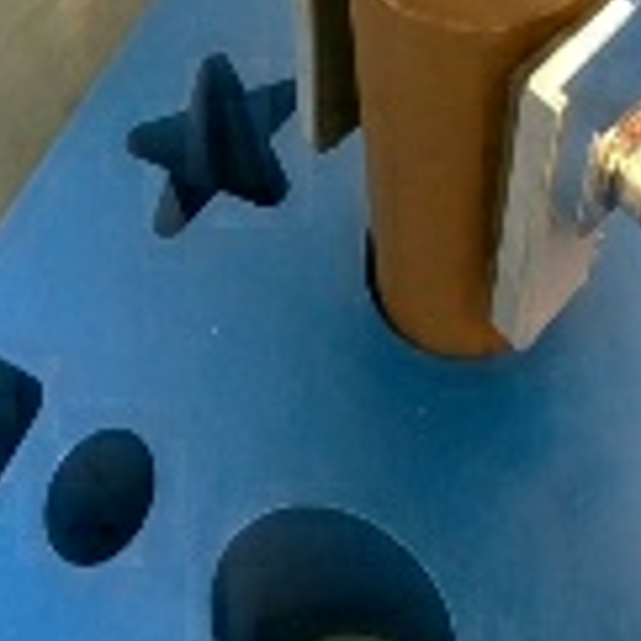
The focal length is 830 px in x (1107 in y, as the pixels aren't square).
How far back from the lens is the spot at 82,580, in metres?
0.156 metres
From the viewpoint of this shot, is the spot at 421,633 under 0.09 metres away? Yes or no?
no
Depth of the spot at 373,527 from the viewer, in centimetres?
15.0 centimetres
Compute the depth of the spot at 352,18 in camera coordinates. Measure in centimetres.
13.8 centimetres
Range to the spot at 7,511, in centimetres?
16.6 centimetres
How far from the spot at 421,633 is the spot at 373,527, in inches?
1.0 inches
